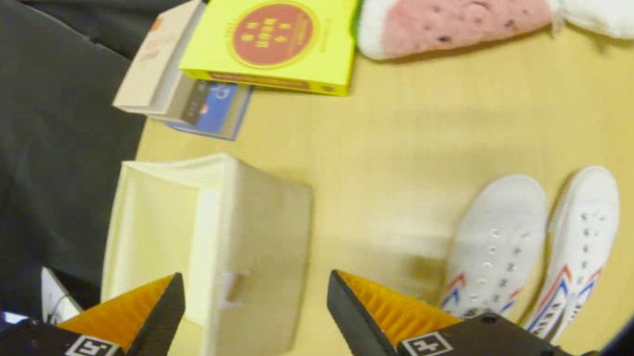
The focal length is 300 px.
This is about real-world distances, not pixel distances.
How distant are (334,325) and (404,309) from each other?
0.871 ft

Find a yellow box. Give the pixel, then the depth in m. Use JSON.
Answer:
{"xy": [275, 43], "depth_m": 0.376}

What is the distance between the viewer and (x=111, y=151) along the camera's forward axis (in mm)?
794

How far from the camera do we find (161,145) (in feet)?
1.807

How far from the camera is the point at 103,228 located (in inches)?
32.67

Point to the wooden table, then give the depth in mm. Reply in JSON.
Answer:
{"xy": [401, 131], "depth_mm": 359}

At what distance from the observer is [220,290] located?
208 mm

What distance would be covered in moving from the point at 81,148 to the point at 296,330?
85.7 cm

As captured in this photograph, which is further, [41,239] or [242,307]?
[41,239]

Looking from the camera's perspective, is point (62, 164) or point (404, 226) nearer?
point (404, 226)

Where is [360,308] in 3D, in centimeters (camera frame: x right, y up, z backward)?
(2.0, -6.0, -10.9)

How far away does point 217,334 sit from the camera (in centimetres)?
19.9

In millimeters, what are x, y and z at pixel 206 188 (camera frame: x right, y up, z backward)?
(-165, -21, -427)

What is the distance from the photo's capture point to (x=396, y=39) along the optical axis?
321mm

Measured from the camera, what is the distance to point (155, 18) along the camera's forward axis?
0.567 meters

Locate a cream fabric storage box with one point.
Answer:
(215, 251)

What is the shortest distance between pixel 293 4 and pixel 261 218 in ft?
1.196

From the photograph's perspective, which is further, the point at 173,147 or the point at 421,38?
the point at 173,147

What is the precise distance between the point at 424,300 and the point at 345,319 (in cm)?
22.3

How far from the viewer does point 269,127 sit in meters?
0.445
